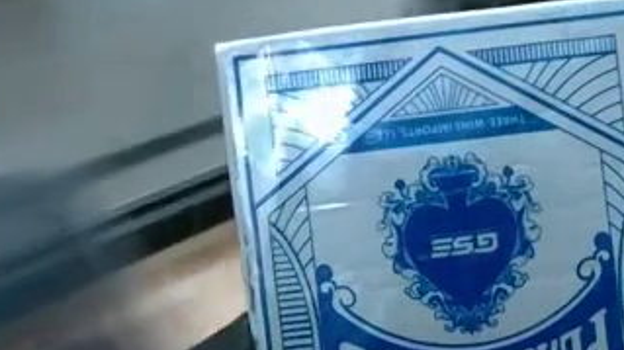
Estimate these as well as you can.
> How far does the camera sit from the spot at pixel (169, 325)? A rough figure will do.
11 inches or so.
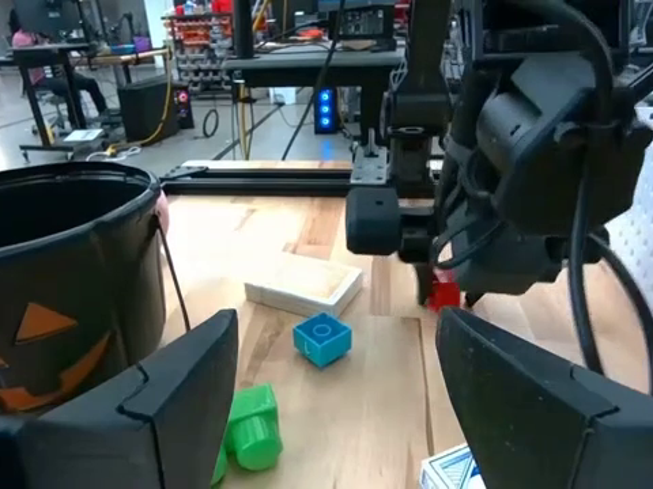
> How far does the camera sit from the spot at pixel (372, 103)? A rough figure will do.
42 inches or so.
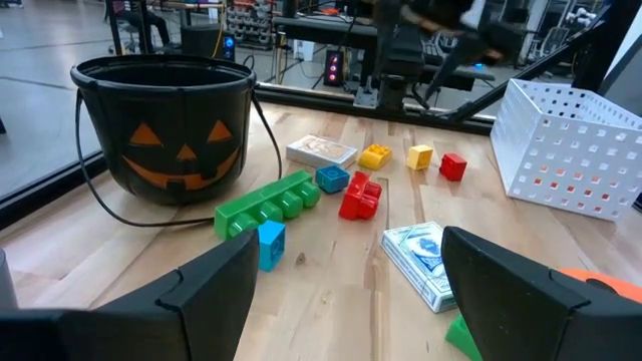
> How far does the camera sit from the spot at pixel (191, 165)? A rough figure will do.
14 inches or so.
